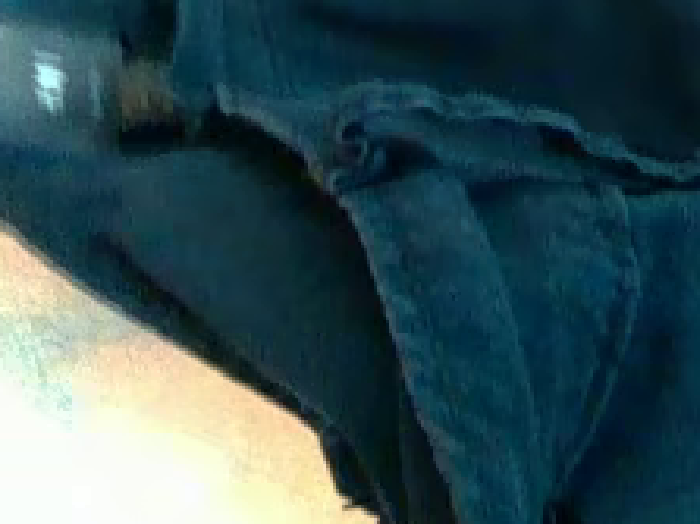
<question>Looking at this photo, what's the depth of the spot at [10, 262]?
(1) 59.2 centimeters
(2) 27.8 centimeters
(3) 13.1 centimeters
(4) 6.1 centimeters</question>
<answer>2</answer>
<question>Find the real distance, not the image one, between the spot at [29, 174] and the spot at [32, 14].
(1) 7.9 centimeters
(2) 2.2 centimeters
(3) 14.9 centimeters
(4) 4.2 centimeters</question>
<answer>4</answer>
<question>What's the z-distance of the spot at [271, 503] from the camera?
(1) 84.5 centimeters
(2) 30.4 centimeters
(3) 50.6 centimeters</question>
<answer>2</answer>
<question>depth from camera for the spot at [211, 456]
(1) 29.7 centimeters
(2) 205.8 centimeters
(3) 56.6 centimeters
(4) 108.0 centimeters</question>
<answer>1</answer>
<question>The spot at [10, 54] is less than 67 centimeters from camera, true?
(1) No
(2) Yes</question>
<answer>2</answer>
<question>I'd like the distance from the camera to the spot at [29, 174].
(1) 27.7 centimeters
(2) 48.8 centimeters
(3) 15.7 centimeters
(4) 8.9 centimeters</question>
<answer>1</answer>
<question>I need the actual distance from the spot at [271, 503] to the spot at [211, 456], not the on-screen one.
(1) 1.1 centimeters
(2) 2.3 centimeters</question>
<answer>2</answer>
